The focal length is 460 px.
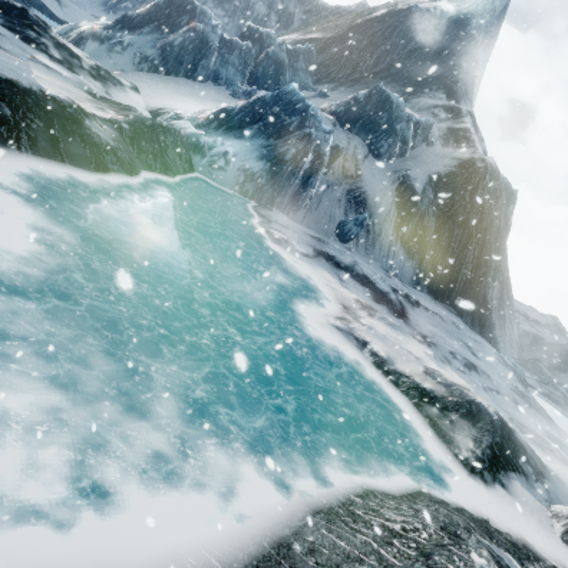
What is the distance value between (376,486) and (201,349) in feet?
11.5

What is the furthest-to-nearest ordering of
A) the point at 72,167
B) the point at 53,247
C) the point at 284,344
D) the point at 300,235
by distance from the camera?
the point at 300,235 > the point at 72,167 > the point at 284,344 > the point at 53,247

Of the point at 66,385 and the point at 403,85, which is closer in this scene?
the point at 66,385

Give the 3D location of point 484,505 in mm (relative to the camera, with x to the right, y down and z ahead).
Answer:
(3788, 4071, 8689)

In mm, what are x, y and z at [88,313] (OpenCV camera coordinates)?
(-2743, 349, 7241)

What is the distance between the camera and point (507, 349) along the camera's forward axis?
29.5 m

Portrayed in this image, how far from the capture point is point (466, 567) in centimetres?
512

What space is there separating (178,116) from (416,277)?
1583cm

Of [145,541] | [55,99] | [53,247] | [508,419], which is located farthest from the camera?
[508,419]

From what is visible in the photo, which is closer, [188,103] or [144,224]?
[144,224]

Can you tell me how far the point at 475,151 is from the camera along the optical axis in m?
34.5

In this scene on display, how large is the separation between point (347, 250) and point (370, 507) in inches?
724

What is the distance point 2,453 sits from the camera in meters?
4.69

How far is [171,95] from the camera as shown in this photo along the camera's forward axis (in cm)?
2818

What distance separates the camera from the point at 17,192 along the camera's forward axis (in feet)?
29.1

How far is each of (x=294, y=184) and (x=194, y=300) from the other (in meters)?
15.2

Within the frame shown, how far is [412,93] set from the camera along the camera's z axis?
128 feet

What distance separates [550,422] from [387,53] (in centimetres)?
3827

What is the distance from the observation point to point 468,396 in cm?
1173

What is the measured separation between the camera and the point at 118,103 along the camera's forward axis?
56.7 ft

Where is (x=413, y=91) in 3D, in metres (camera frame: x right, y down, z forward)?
(12.32, -18.33, 40.13)

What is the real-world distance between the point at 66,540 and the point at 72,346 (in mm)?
2682

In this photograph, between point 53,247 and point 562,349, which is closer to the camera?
point 53,247
